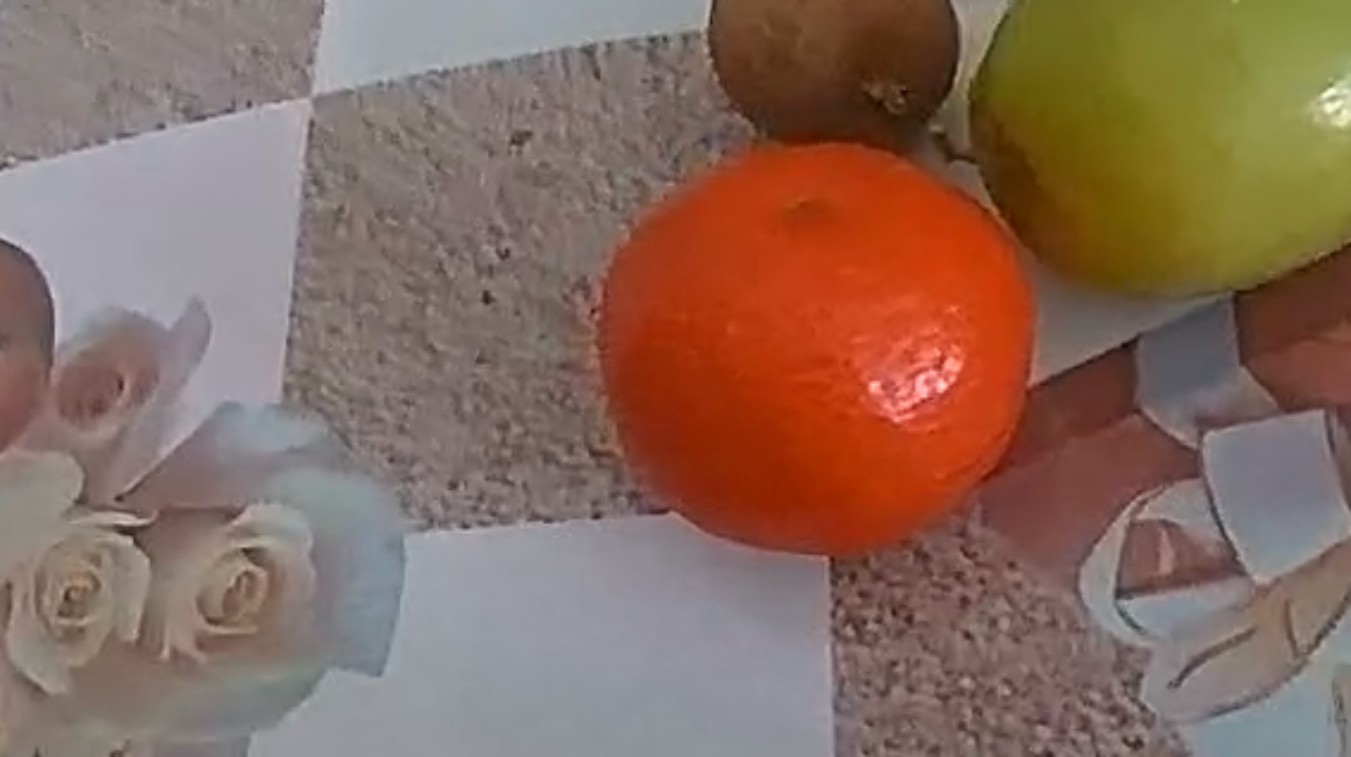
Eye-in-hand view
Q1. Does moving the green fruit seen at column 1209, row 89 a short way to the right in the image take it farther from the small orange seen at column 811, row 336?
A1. yes

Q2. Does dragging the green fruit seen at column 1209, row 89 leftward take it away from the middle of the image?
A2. no

